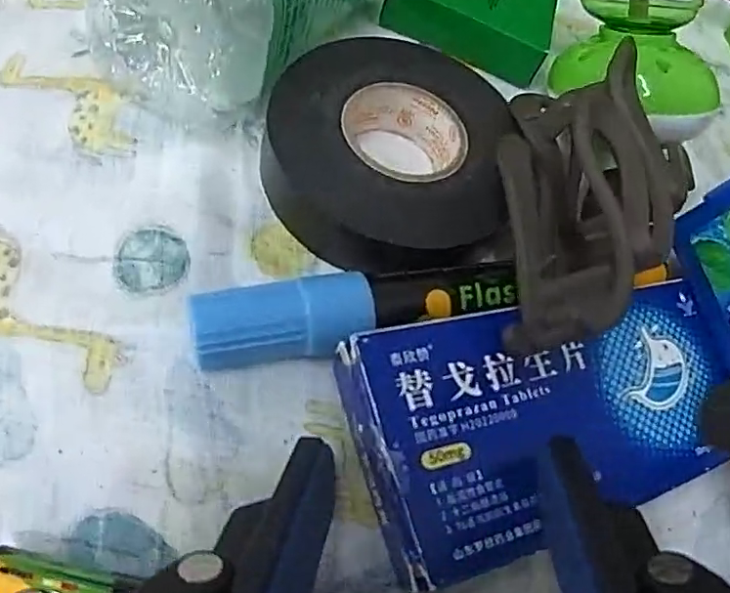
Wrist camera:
The estimated depth of point (334, 437) from the camera is 131 mm.
Point (19, 421) sits 116 mm from the camera.
The Euclidean distance from point (462, 122) to point (19, 421) measures 139 mm.
Seen from the camera, point (178, 214) lies at a depth of 148 mm.
The vector from point (331, 245) to point (67, 59) has a length of 109 mm.
